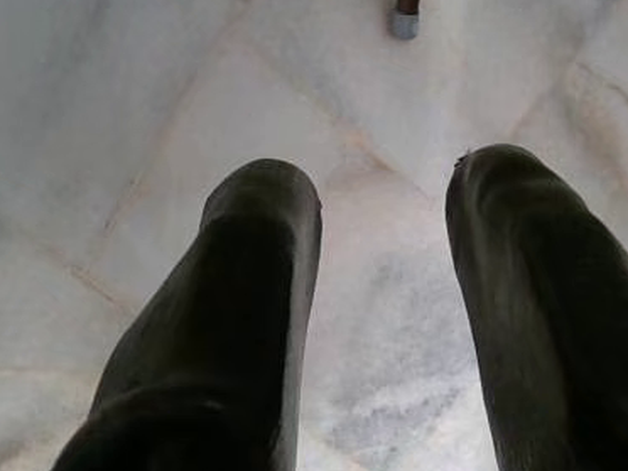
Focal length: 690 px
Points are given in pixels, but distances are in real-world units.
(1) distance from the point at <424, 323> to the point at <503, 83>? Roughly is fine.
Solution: Approximately 25 centimetres.
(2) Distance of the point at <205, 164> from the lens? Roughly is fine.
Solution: Approximately 63 centimetres.
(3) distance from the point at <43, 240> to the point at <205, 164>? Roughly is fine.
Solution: Around 16 centimetres, point to point.
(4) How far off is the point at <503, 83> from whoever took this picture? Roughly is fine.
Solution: Its depth is about 66 centimetres.
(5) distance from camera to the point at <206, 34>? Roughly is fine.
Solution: About 63 centimetres from the camera.
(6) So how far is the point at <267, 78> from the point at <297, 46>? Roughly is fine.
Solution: Around 4 centimetres.
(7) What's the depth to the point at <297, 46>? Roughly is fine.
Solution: Roughly 64 centimetres from the viewpoint.
